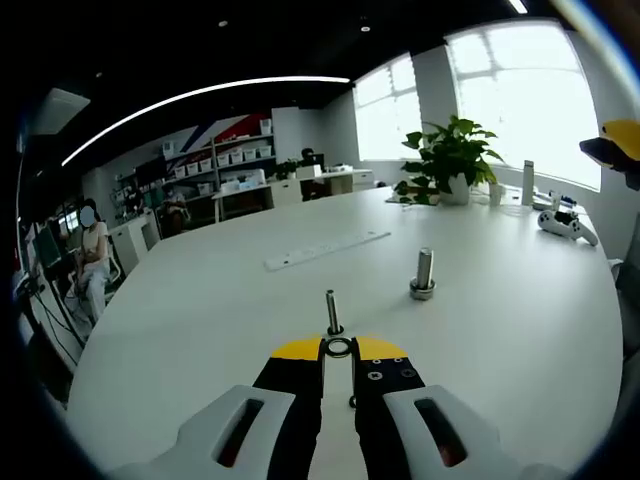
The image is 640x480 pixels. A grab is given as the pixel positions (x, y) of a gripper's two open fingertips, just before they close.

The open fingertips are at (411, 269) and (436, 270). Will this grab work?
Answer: Yes

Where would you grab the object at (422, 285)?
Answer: [[404, 271], [444, 274]]

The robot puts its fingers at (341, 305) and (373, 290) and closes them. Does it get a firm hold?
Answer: No

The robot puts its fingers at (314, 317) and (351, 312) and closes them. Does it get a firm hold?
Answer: Yes

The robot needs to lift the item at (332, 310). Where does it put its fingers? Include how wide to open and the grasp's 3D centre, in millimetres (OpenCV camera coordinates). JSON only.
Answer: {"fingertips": [[317, 322], [347, 308]], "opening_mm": 36, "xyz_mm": [-1, 74, 208]}

